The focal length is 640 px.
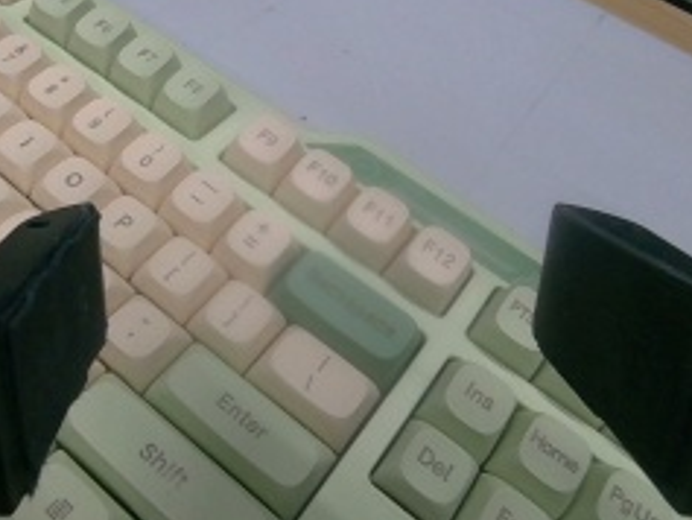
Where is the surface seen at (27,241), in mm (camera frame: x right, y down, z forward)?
(-42, -2, 80)

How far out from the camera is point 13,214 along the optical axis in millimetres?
150

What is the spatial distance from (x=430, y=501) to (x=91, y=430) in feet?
0.24

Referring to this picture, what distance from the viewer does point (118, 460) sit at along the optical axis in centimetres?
12.5

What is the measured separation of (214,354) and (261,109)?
3.22 inches

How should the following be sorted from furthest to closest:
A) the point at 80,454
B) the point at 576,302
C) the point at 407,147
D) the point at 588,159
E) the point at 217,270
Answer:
the point at 588,159, the point at 407,147, the point at 217,270, the point at 80,454, the point at 576,302

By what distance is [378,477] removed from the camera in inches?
5.65

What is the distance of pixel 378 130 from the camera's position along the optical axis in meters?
0.25

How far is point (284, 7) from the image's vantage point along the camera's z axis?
0.28m

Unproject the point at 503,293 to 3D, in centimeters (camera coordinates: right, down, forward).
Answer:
(3.9, 0.8, 16.8)

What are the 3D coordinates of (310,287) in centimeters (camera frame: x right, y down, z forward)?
(-0.9, 0.7, 15.6)

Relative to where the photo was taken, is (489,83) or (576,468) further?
(489,83)

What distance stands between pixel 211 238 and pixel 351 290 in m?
0.04

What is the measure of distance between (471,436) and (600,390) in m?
0.06

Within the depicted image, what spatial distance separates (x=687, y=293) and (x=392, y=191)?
4.45 inches

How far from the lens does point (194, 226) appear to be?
16.0 centimetres

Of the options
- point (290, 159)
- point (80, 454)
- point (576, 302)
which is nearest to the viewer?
point (576, 302)

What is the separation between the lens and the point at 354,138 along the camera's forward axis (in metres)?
0.20

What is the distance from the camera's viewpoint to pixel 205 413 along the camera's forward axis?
13.5cm

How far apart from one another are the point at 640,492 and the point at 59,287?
13.1 cm

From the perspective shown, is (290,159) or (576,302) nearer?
(576,302)

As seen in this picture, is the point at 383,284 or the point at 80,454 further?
the point at 383,284

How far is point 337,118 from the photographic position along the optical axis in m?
0.25
